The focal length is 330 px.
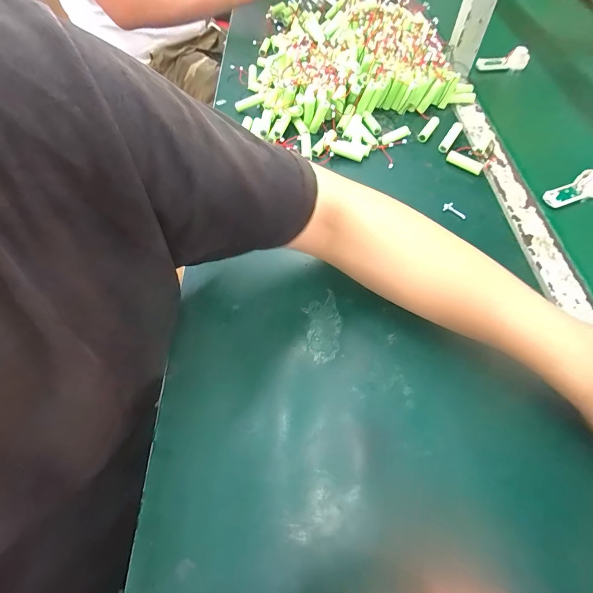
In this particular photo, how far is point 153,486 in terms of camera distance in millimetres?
275

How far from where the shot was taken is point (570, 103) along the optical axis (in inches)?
23.58

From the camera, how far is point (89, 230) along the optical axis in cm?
18.9

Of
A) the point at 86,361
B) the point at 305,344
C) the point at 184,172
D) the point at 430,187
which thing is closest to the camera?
the point at 184,172

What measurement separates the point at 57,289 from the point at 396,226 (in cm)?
25.1

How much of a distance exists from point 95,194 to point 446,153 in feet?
1.524

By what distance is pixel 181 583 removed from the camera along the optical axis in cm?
24.2

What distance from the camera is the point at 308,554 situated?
0.816 ft

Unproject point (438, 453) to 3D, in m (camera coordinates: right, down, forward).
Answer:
(0.120, 0.133, 0.283)

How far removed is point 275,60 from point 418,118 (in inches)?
10.63

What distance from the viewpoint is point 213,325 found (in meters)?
0.359

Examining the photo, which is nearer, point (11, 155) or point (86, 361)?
point (11, 155)

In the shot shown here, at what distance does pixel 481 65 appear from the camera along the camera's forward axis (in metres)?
0.641

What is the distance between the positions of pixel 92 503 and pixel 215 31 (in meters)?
1.104

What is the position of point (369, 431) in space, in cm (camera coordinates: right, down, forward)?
(6.4, 11.9, 29.4)

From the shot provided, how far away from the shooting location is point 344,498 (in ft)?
0.882

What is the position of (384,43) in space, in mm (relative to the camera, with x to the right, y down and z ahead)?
(148, -426, 563)

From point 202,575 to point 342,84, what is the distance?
58.9 centimetres

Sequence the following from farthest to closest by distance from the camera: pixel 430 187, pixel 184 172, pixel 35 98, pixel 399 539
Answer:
pixel 430 187, pixel 399 539, pixel 184 172, pixel 35 98

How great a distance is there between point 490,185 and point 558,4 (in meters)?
0.785

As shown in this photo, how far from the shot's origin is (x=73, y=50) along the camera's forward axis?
5.98 inches

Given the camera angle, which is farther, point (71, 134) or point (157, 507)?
point (157, 507)

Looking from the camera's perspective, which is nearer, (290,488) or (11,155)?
(11,155)
